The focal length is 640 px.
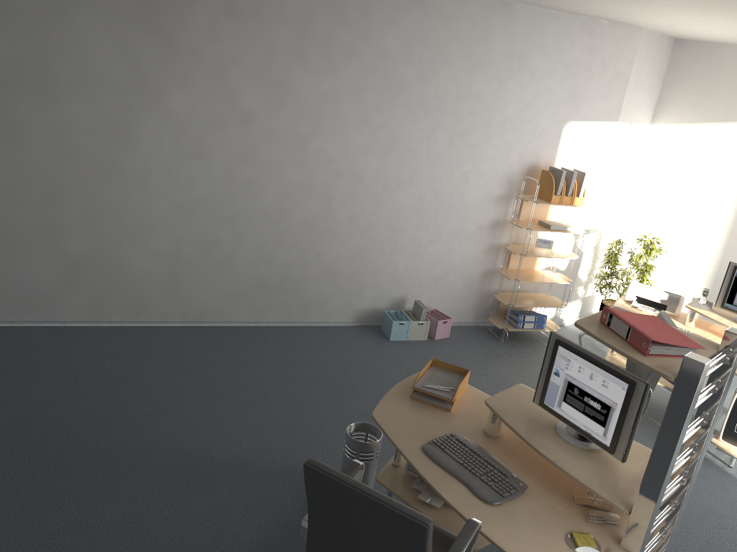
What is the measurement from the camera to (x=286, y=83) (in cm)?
504

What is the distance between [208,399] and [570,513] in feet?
8.64

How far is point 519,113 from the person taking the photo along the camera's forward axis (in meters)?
5.76

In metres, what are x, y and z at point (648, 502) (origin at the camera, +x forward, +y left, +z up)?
(2.39, -1.05, -0.85)

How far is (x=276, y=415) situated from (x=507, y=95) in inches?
135

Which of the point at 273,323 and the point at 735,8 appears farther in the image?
the point at 273,323

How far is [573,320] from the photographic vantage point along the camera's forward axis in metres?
6.91

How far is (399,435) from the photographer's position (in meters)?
3.01

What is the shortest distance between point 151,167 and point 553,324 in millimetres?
4036

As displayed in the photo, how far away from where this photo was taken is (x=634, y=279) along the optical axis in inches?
276

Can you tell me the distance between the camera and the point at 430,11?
519 centimetres

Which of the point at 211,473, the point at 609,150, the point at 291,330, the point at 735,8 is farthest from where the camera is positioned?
the point at 609,150

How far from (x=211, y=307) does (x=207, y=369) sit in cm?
84

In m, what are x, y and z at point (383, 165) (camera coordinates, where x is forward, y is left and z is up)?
(5.54, -0.13, 0.96)

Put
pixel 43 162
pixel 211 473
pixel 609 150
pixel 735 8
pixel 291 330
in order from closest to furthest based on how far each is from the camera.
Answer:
pixel 211 473 → pixel 735 8 → pixel 43 162 → pixel 291 330 → pixel 609 150

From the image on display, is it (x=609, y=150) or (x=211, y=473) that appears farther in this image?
(x=609, y=150)

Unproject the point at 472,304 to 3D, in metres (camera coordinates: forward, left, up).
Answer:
(6.34, -1.03, -0.28)

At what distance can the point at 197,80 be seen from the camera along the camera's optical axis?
483 centimetres

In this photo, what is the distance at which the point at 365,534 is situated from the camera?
2.19 m

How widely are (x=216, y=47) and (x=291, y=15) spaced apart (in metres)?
0.62

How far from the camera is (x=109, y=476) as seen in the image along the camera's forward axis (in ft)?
11.6

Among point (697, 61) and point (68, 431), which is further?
point (697, 61)

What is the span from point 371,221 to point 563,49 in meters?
2.29
